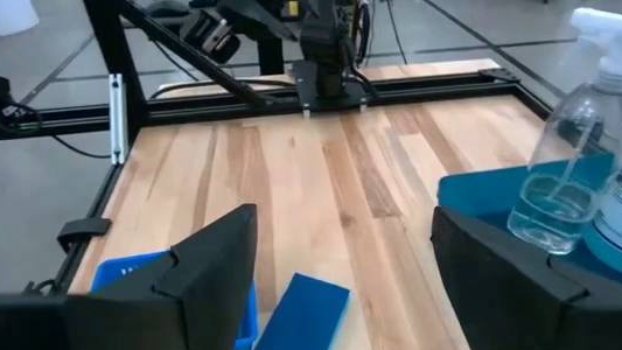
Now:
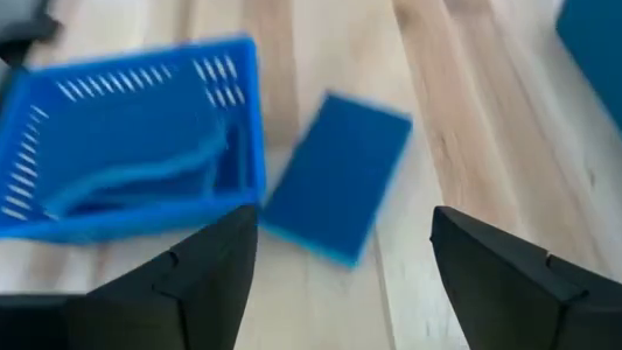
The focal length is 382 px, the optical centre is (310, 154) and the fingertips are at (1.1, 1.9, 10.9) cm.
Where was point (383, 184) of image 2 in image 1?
[332, 333]
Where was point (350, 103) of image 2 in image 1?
[309, 278]
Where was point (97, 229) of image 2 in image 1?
out of view
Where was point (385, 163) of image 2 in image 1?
[333, 319]
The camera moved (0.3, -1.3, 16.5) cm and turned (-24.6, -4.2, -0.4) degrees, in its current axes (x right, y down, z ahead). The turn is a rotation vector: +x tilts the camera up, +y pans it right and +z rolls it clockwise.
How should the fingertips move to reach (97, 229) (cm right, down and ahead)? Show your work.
Match in image 1: out of view, so can't triangulate
Depth by eye ≈ 20.1 cm
Right of the camera = (x − centre x) × depth ÷ focal length = (97 − 310) × 20.1 ÷ 382 = -11.2 cm
Down from the camera = (y − centre y) × depth ÷ focal length = (229 − 154) × 20.1 ÷ 382 = 3.9 cm
Offset = (right, down, depth) − fingertips = (-11.2, 3.9, 20.1) − (1.1, 1.9, 10.9) = (-12.3, 2.0, 9.2) cm
Is that point where the fingertips would close? no
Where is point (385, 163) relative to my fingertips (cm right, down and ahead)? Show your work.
Match in image 1: (333, 319)
Lens distortion: small
Without the rotation = (333, 319) rotated by (24.6, 4.2, 0.4) degrees = (358, 146)
Shift in x = 358 − 385 = -27 px
Pixels from centre = 358 − 310 = 48 px
Depth = (focal length × move right − pixels from centre × move ahead) ÷ shift = (382 × 0.3 − 48 × 16.5) ÷ (-27) = (114.6 − 792) ÷ (-27) = -677.4 ÷ (-27) = 25.1 cm
Right of the camera = (x − centre x) × depth ÷ focal length = (385 − 310) × 25.1 ÷ 382 = 4.9 cm
Down from the camera = (y − centre y) × depth ÷ focal length = (163 − 154) × 25.1 ÷ 382 = 0.6 cm
Offset = (right, down, depth) − fingertips = (4.9, 0.6, 25.1) − (1.1, 1.9, 10.9) = (3.8, -1.3, 14.2) cm
Is that point where the fingertips would close? no
